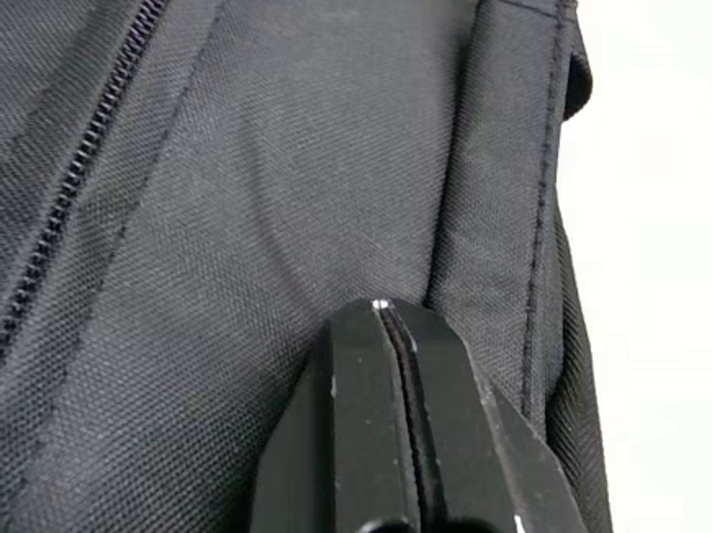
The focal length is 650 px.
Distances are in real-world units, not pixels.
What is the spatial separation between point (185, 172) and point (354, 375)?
0.145 ft

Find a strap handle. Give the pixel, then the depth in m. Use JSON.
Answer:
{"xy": [513, 162], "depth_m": 0.121}

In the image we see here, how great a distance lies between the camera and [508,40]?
135mm

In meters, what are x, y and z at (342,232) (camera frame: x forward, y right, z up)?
(0.104, -0.002, 0.005)

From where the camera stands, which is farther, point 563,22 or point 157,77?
point 563,22

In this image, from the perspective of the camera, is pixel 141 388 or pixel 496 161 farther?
pixel 496 161

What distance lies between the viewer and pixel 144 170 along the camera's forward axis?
0.090m

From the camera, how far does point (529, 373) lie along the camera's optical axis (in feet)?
0.323

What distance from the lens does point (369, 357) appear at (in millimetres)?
72

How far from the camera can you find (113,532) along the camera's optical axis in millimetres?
67

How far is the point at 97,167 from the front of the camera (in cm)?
8.5

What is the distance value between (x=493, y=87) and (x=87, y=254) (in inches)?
3.38

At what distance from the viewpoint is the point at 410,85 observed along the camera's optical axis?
0.422 feet

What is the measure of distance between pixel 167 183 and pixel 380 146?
4.1cm

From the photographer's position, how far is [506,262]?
4.31 inches

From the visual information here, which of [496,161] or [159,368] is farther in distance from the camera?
[496,161]

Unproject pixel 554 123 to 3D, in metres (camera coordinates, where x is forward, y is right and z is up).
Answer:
(0.127, 0.038, 0.028)

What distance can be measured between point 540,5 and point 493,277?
68 millimetres
